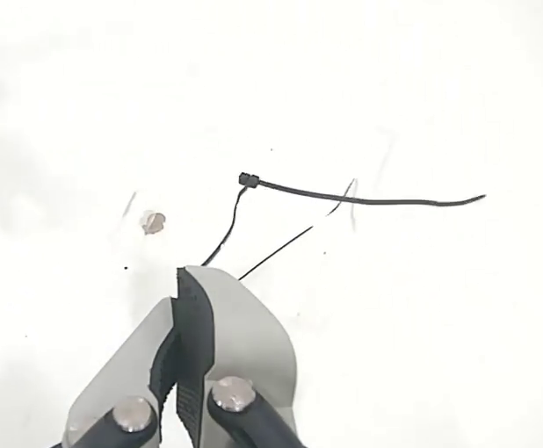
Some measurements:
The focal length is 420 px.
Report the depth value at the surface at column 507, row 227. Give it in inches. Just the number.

9.6

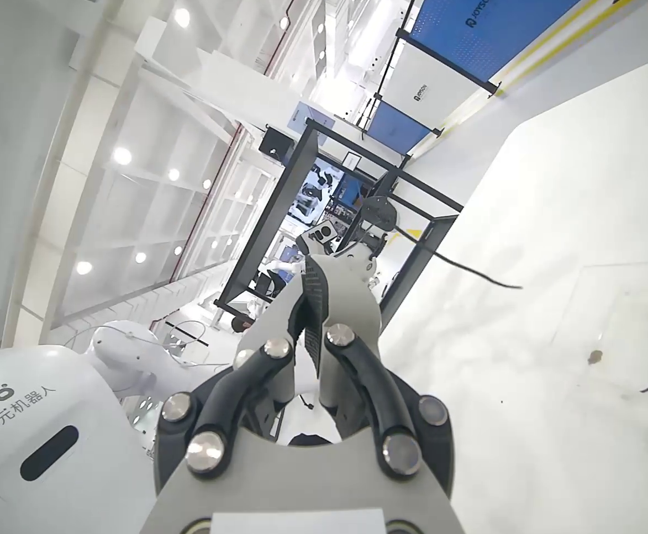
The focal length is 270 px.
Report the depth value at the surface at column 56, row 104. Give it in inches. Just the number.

88.6

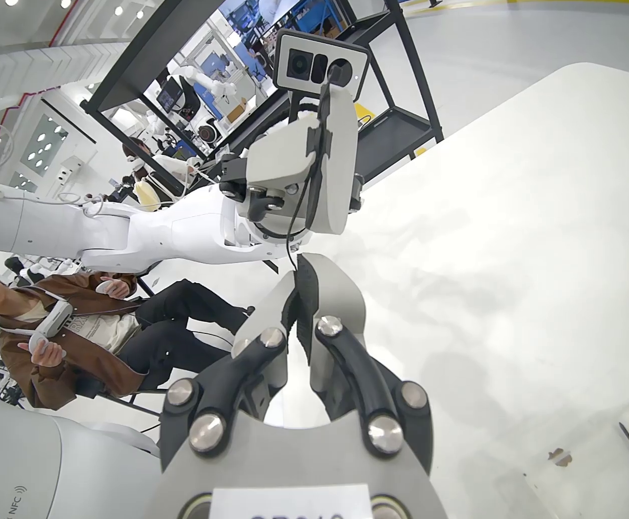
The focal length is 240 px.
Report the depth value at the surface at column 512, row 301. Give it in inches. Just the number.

8.9

